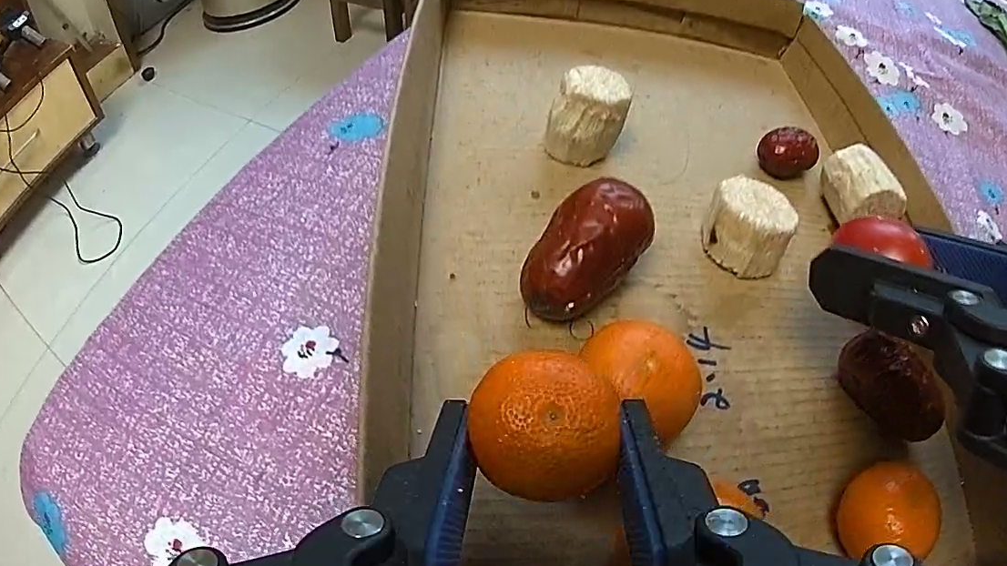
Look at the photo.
Query: I'm wondering whether the orange at (x=542, y=412) is less wide than 5 centimetres. Return a boolean.
Result: True
Query: Estimate how far from the lens the orange at (x=542, y=412) is. Use centimeters.
Result: 10.3 centimetres.
Query: Which sits closer to the camera, the tangerine at (x=890, y=502) or the purple flowered cloth, in this frame?
Result: The tangerine.
